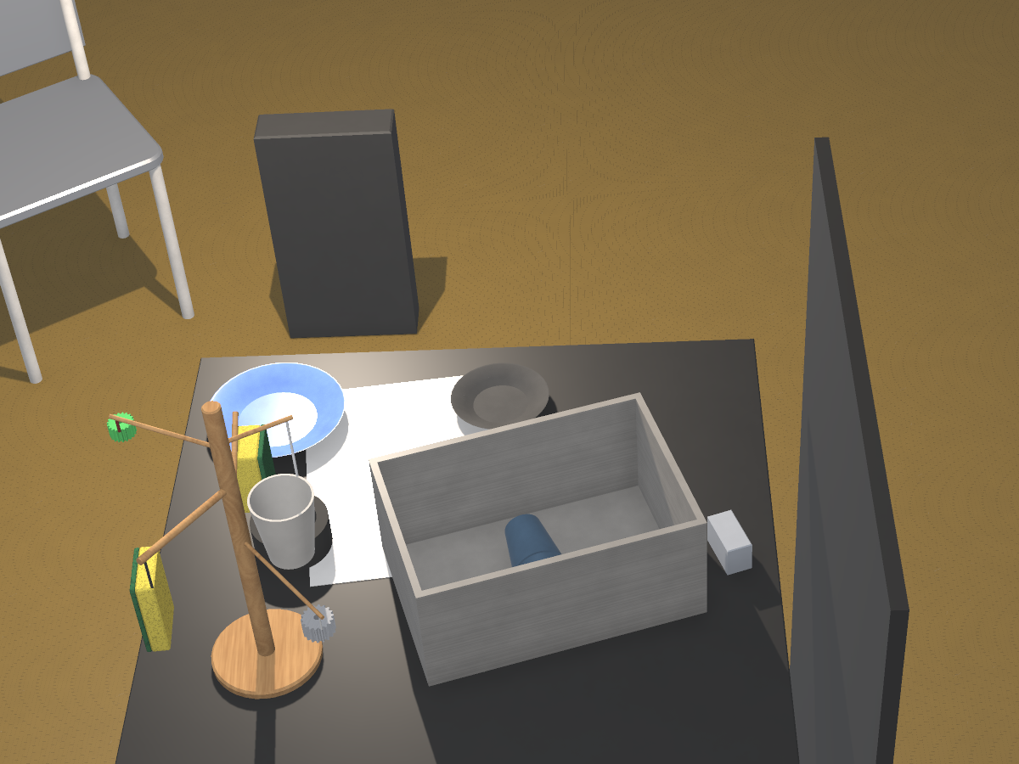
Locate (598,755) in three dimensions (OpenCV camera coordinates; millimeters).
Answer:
(110, 462, 2424)

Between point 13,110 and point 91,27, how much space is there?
1.199 meters

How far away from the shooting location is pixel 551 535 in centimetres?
270.1

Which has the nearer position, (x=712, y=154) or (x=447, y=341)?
(x=447, y=341)

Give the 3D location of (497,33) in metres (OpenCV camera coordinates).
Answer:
(-0.034, -0.959, 5.386)

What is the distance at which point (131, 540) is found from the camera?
13.229ft

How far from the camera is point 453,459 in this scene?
8.618ft

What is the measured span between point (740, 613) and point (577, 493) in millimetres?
301

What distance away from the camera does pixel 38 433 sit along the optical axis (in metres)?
4.294

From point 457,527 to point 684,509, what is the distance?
35.4 centimetres

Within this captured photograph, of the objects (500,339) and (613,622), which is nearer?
(613,622)

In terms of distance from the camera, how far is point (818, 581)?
291.7 centimetres

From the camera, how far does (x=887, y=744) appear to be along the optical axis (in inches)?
88.67

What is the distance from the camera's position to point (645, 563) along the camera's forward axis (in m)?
2.486

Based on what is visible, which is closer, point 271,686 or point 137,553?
point 137,553

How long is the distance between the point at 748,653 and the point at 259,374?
89.2 cm

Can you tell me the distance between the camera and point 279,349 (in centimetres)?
445.2

